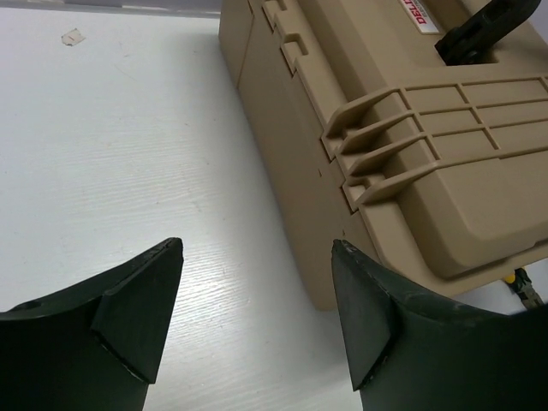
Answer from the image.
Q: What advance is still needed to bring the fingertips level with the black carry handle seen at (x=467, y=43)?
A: 17.4 centimeters.
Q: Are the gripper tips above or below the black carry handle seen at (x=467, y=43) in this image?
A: Below.
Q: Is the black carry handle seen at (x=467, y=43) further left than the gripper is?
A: No.
